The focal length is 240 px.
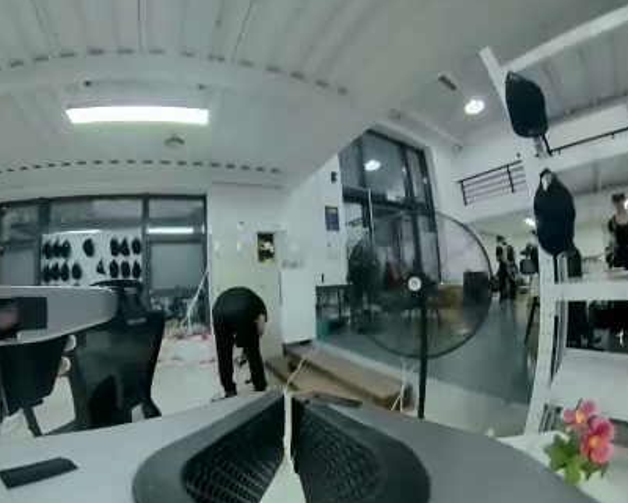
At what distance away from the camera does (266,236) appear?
10.411ft

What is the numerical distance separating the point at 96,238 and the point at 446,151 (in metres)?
8.914

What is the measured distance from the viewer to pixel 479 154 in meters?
6.054

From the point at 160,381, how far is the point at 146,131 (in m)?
2.842

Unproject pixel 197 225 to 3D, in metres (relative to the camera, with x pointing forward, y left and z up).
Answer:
(3.316, 1.751, 0.416)

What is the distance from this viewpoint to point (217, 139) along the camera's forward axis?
8.571 ft

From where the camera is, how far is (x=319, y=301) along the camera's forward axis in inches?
144.29

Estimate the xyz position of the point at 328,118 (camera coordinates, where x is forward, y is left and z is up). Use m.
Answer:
(2.476, -0.182, 1.464)

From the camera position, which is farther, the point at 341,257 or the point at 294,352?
the point at 341,257

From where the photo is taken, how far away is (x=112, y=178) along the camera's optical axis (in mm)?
2544

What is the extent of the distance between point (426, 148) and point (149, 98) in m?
7.025

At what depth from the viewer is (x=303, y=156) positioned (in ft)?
10.338

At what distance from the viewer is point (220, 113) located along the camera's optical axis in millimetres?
2180

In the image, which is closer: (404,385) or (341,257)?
(404,385)

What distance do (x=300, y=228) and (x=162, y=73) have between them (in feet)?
9.228

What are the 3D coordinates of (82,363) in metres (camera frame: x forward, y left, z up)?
(0.475, 0.700, -0.329)

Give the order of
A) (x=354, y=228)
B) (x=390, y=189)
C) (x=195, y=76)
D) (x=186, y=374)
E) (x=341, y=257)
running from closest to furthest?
1. (x=195, y=76)
2. (x=186, y=374)
3. (x=341, y=257)
4. (x=354, y=228)
5. (x=390, y=189)

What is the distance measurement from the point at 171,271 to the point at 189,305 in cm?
56.1

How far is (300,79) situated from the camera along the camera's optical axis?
1904 mm

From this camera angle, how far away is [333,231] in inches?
162.92

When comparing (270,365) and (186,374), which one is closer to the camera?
(186,374)

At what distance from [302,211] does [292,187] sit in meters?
0.427

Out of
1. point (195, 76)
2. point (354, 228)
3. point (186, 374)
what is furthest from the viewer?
point (354, 228)
